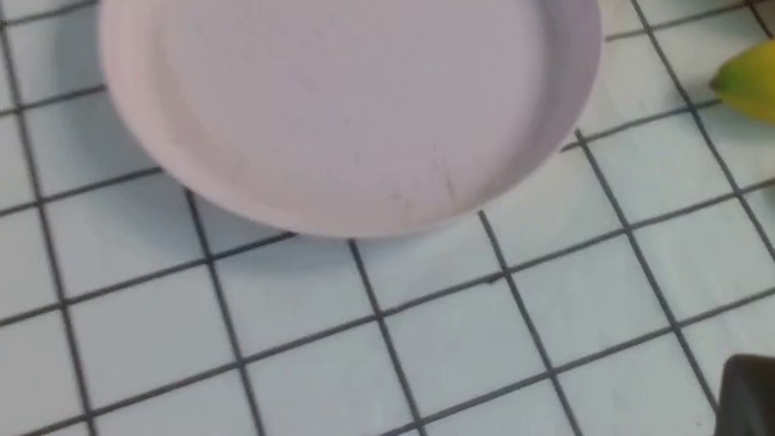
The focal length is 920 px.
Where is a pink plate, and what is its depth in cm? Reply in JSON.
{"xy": [347, 33], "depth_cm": 36.0}
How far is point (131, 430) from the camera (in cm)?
29.3
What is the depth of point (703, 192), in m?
0.344
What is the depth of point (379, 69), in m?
0.355
